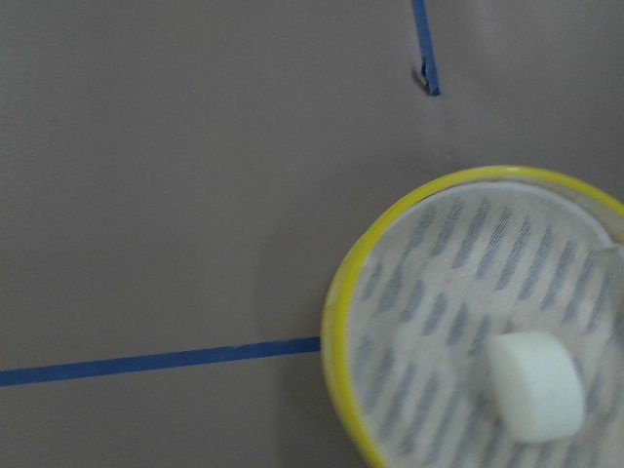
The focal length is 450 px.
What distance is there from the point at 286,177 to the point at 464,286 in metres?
0.14

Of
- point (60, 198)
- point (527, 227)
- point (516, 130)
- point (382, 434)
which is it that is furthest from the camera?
point (516, 130)

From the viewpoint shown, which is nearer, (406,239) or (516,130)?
(406,239)

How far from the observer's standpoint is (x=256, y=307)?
0.31m

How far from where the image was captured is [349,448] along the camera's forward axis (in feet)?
0.97

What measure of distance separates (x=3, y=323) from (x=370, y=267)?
0.801 feet

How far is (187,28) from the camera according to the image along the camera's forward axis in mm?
342

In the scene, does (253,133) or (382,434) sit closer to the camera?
(382,434)

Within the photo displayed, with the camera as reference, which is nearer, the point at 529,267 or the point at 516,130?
the point at 529,267

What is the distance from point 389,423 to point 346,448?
0.04m

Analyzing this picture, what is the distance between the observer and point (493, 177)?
278 millimetres

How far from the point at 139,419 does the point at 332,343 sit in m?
0.14

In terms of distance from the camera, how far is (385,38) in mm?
349

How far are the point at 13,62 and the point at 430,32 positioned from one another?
31.4 cm

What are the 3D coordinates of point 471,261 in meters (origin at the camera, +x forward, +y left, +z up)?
(0.293, -0.103, -0.017)

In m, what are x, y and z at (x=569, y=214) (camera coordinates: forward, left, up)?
(0.288, -0.165, 0.013)

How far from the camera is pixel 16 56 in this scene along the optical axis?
33.1 centimetres

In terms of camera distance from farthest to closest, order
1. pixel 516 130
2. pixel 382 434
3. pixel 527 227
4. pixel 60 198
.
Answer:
pixel 516 130 → pixel 60 198 → pixel 527 227 → pixel 382 434

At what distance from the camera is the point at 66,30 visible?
337 millimetres

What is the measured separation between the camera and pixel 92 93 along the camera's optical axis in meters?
0.33

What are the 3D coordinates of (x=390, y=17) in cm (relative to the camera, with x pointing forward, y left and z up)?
(35.4, -6.1, 17.1)

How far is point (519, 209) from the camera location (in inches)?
11.40

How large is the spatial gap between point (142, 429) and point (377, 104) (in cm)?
27.7
